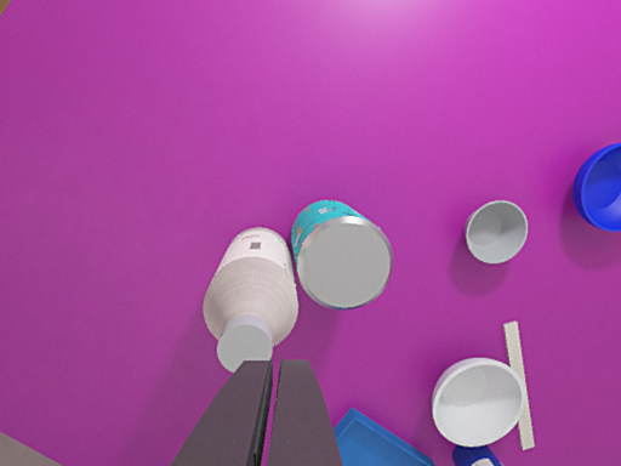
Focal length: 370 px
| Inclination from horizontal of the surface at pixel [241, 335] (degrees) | 0° |
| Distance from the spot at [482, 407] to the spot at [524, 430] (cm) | 7.6 centimeters |
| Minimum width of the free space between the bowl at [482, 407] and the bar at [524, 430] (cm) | 2.2 centimeters |
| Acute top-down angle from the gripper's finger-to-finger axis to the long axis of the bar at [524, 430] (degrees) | 76° |
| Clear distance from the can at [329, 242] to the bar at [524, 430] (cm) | 19.4 centimeters |
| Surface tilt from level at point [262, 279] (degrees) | 62° |
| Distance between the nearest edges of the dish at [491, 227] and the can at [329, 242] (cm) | 9.9 centimeters |
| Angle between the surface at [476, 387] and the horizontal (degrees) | 0° |
